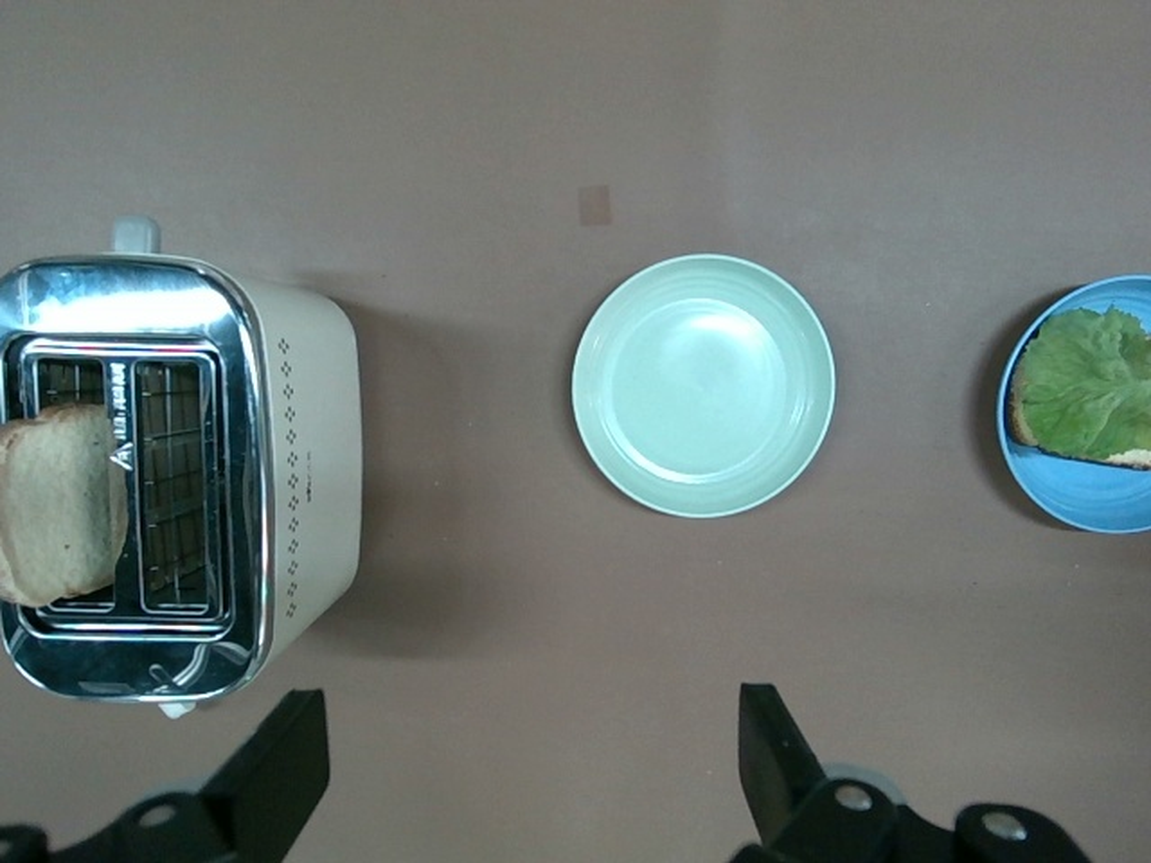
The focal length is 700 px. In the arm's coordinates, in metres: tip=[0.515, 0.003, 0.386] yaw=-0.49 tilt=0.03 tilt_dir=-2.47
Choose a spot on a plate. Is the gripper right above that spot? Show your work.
Plate: pixel (705, 369)
Going straight down, the gripper lands at: (574, 459)
Error right in the image ≈ 0.103 m
Error up in the image ≈ 0.070 m
Image right, in the arm's axes = (cos(yaw), sin(yaw)) = (cos(-0.49), sin(-0.49)) = (0.882, -0.471)
Image up, in the arm's axes = (-sin(yaw), cos(yaw)) = (0.471, 0.882)
Move = error right × image right + error up × image up = 0.103 × (0.882, -0.471) + 0.070 × (0.471, 0.882) = (0.124, 0.013) m
New position = tip + move = (0.515, 0.003) + (0.124, 0.013) = (0.639, 0.016) m
Distance to move = √(0.124² + 0.013²) = 0.125 m
Lined up (within 0.02 m)? 0.125 ≥ 0.02, so no
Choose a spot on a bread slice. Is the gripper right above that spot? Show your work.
Bread slice: pixel (62, 489)
Going straight down, the gripper lands at: (574, 459)
Error right in the image ≈ -0.264 m
Error up in the image ≈ 0.018 m, after correcting for the viewing angle (in raw pixels, the point is below the landing spot)
Image right, in the arm's axes = (cos(yaw), sin(yaw)) = (cos(-0.49), sin(-0.49)) = (0.882, -0.471)
Image up, in the arm's axes = (-sin(yaw), cos(yaw)) = (0.471, 0.882)
Move = error right × image right + error up × image up = -0.264 × (0.882, -0.471) + 0.018 × (0.471, 0.882) = (-0.224, 0.140) m
New position = tip + move = (0.515, 0.003) + (-0.224, 0.140) = (0.291, 0.143) m
Distance to move = √((-0.224)² + 0.140²) = 0.264 m
Lined up (within 0.02 m)? 0.264 ≥ 0.02, so no
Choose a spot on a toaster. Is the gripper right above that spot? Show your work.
Toaster: pixel (225, 378)
Going straight down, the gripper lands at: (574, 459)
Error right in the image ≈ -0.181 m
Error up in the image ≈ 0.074 m
Image right, in the arm's axes = (cos(yaw), sin(yaw)) = (cos(-0.49), sin(-0.49)) = (0.882, -0.471)
Image up, in the arm's axes = (-sin(yaw), cos(yaw)) = (0.471, 0.882)
Move = error right × image right + error up × image up = -0.181 × (0.882, -0.471) + 0.074 × (0.471, 0.882) = (-0.125, 0.151) m
New position = tip + move = (0.515, 0.003) + (-0.125, 0.151) = (0.390, 0.154) m
Distance to move = √((-0.125)² + 0.151²) = 0.196 m
Lined up (within 0.02 m)? 0.196 ≥ 0.02, so no
